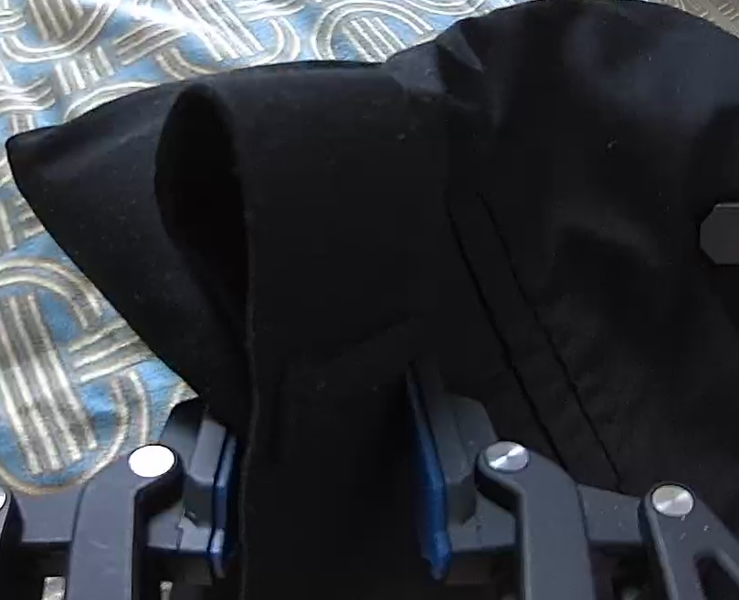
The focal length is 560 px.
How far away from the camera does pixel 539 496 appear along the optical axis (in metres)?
0.077

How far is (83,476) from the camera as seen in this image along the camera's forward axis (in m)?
0.156

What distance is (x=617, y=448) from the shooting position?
0.572 feet

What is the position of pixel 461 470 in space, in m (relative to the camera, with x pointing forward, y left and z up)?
(0.085, -0.015, -0.027)

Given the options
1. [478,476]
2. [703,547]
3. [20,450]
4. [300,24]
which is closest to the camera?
[703,547]

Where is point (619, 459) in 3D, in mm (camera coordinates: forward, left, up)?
(174, -85, -57)

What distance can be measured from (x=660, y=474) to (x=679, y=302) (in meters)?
0.061

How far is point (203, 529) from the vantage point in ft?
0.242

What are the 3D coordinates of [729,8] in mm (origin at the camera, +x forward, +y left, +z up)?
(376, -329, 241)

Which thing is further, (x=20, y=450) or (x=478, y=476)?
(x=20, y=450)

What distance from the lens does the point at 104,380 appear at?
0.170 m

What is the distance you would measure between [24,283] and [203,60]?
0.122m

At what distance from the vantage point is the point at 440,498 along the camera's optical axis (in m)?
0.082

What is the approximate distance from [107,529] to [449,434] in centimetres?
5.6

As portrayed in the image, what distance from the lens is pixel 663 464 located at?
6.91 inches

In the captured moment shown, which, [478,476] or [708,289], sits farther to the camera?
[708,289]

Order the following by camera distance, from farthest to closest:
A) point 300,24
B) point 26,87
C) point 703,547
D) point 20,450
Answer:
point 300,24, point 26,87, point 20,450, point 703,547

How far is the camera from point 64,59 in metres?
0.206

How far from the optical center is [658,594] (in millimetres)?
59

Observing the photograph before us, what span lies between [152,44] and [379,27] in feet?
0.362

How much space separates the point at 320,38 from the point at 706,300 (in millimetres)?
200

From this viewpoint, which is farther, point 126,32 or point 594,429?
point 126,32
